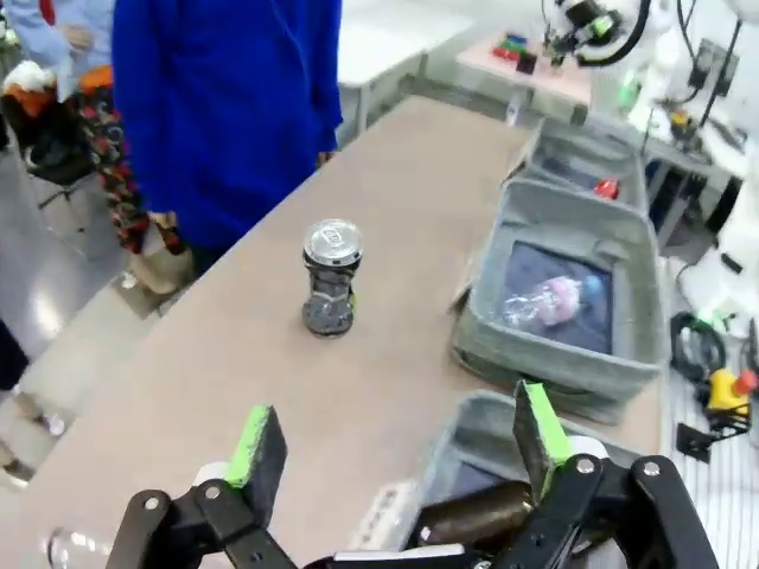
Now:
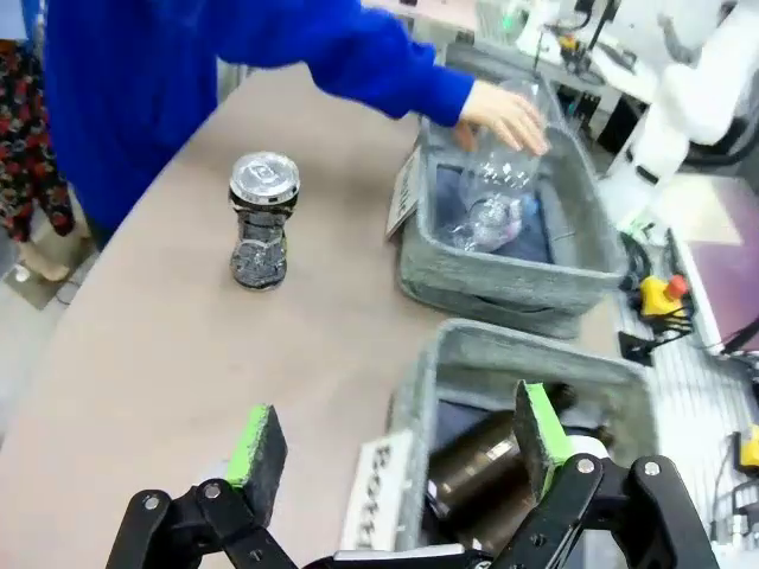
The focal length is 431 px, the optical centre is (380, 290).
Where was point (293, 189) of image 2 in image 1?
[355, 254]
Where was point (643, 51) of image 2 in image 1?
[753, 130]
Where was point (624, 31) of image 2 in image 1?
[736, 107]
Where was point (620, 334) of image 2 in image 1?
[680, 426]
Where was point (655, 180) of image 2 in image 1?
[739, 270]
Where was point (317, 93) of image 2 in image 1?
[415, 160]
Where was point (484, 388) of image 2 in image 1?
[508, 458]
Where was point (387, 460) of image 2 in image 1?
[391, 502]
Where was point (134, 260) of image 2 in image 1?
[222, 293]
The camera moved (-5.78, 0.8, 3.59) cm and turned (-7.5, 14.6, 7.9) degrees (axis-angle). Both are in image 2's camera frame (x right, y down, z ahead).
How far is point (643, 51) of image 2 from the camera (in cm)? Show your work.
Match in image 1: (753, 130)
Lens distortion: too large to triangulate
Depth by eye ≈ 222.3 cm
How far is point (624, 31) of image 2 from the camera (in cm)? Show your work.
Match in image 1: (736, 107)
Lens distortion: too large to triangulate
Depth by eye ≈ 217.2 cm
